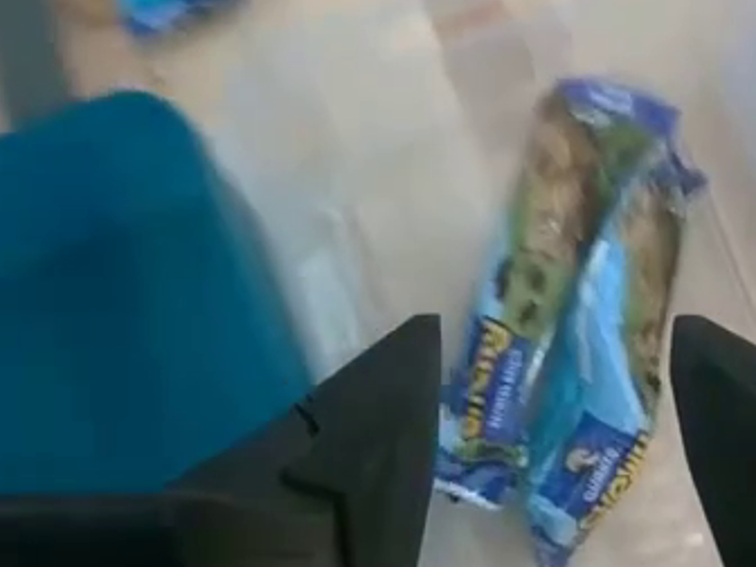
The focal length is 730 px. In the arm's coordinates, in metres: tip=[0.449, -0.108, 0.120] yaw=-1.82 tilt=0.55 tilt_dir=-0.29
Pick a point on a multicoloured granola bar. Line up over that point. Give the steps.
Multicoloured granola bar: at (581, 295)
Going straight down, the gripper lands at: (514, 347)
Error right in the image ≈ 0.020 m
Error up in the image ≈ 0.015 m
Image right, in the arm's axes = (cos(yaw), sin(yaw)) = (cos(-1.82), sin(-1.82)) = (-0.247, -0.969)
Image up, in the arm's axes = (-sin(yaw), cos(yaw)) = (0.969, -0.247)
Move = error right · image right + error up · image up = 0.020 · (-0.247, -0.969) + 0.015 · (0.969, -0.247) = (0.010, -0.023) m
Target = tip + move = (0.449, -0.108) + (0.010, -0.023) = (0.459, -0.131) m
Distance to move = √(0.010² + (-0.023)²) = 0.025 m
Already lined up (within 0.02 m)? 0.025 ≥ 0.02, so no
